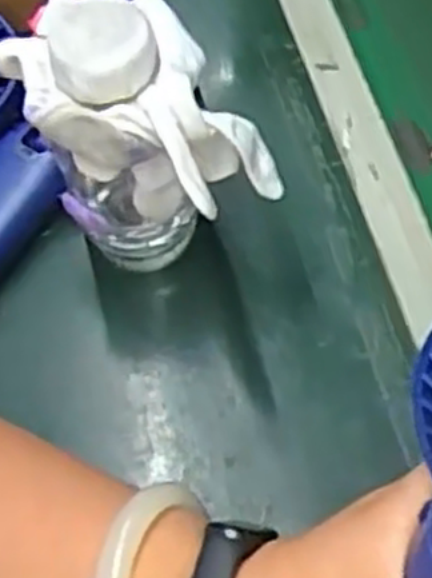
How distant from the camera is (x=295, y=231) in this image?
1.574 ft

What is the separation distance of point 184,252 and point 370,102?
0.14 m

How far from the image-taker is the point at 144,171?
404 millimetres

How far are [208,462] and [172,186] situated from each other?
127 millimetres

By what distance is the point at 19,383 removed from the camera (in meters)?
0.47

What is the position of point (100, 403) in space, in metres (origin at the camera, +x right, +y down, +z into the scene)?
(-0.053, 0.052, 0.462)

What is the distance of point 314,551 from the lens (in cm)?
35.7

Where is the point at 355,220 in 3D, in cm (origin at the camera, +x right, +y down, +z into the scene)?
(7.3, -3.6, 49.8)

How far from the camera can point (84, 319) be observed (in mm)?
482

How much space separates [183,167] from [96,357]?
150mm

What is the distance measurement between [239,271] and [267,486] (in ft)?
0.34

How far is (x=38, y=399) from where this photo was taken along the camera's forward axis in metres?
0.46

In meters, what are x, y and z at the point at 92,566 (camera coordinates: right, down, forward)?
(-0.045, 0.100, 0.377)

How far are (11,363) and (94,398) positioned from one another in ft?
0.14

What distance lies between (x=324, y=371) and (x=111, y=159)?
0.15 m

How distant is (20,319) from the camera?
48.2cm

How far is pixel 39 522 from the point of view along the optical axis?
381 millimetres

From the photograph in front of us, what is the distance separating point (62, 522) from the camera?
1.254 feet
